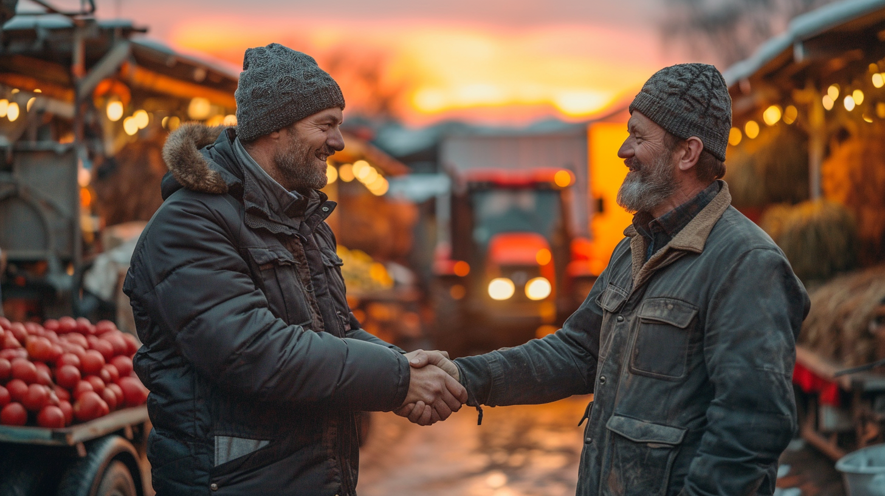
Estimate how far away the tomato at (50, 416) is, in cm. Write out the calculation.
Opposite edges: (36, 417), (64, 417)
Real size ≈ 14.6 cm
Apparent size = 64 - 36 = 28 px
Focal length ≈ 810 px
Distance from the camera = focal length × real size / apparent size = 810 × 14.6 / 28 = 422.4 cm
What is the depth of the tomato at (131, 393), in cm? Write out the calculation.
Opposite edges: (127, 376), (138, 405)
Real size ≈ 18.7 cm
Apparent size = √((138 - 127)² + (405 - 376)²) = 31 px
Distance from the camera = focal length × real size / apparent size = 810 × 18.7 / 31 = 488.6 cm
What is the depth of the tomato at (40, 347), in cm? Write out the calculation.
Opposite edges: (26, 348), (52, 348)
Real size ≈ 14.9 cm
Apparent size = 52 - 26 = 26 px
Distance from the camera = focal length × real size / apparent size = 810 × 14.9 / 26 = 464.2 cm
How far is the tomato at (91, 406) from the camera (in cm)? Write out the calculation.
Opposite edges: (73, 407), (109, 407)
Real size ≈ 19.5 cm
Apparent size = 109 - 73 = 36 px
Distance from the camera = focal length × real size / apparent size = 810 × 19.5 / 36 = 438.8 cm
